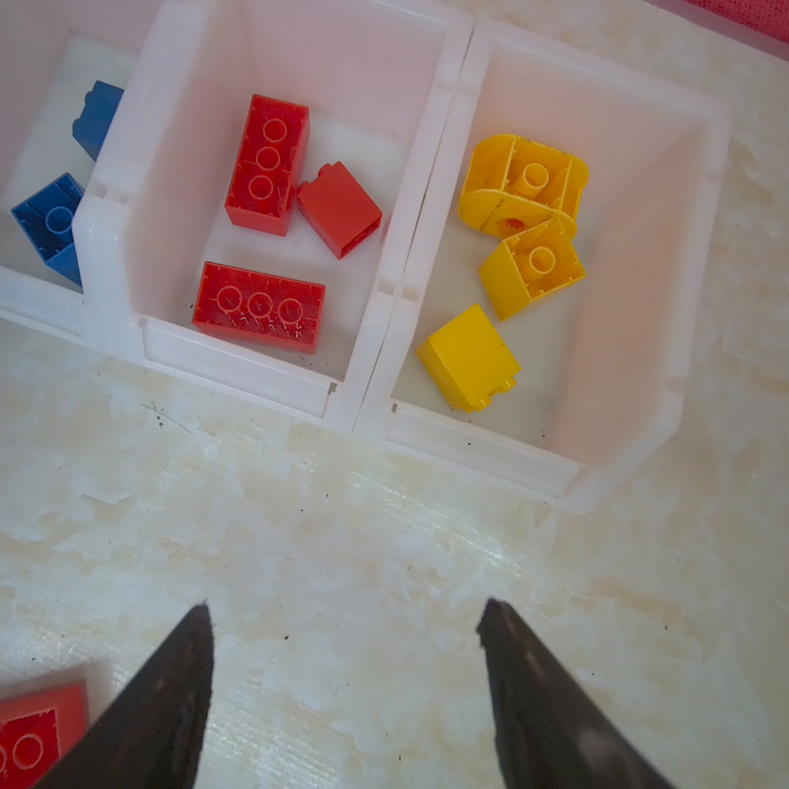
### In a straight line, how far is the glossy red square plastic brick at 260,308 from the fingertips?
About 6.7 in from the glossy red square plastic brick at 260,308.

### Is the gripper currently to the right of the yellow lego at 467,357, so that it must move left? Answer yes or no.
no

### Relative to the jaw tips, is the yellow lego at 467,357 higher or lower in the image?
The yellow lego at 467,357 is higher in the image.

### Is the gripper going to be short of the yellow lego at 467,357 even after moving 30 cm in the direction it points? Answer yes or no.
no

